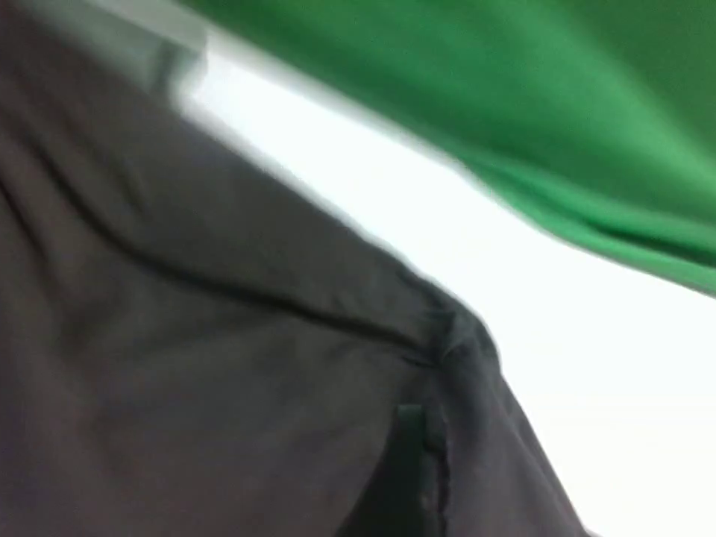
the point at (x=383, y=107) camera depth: 43.3 cm
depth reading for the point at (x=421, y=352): 37.6 cm
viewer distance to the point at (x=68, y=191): 36.1 cm
